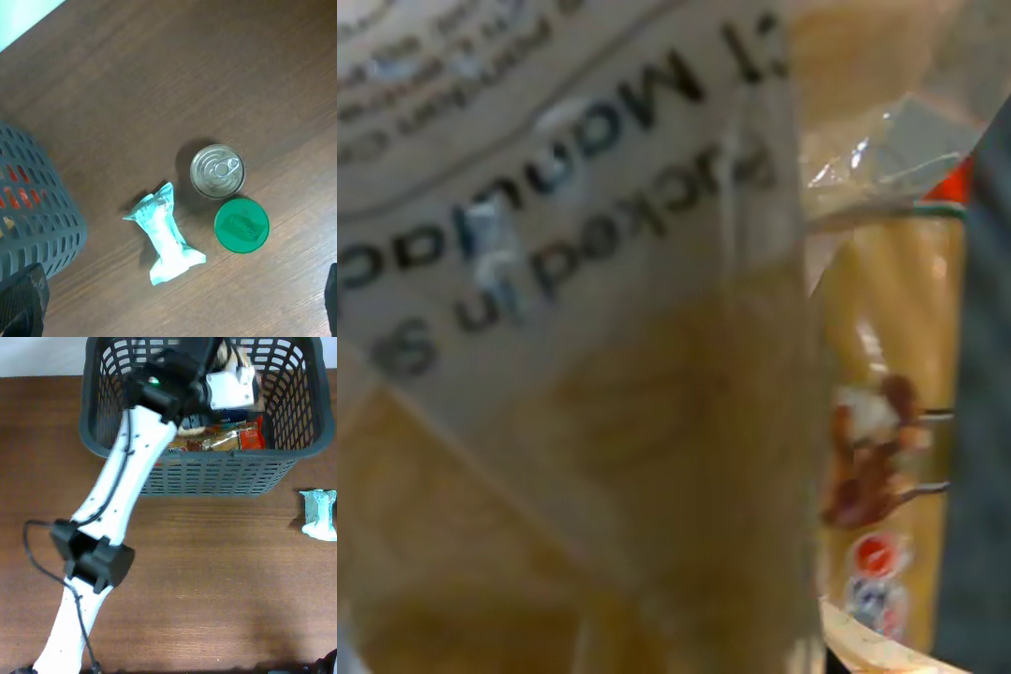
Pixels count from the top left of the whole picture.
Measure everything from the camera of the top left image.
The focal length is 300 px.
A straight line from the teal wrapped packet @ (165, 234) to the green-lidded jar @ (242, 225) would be 4.4 inches long.
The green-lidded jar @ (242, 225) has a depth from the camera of 14.0 inches.
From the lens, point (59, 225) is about 15.5 inches away.
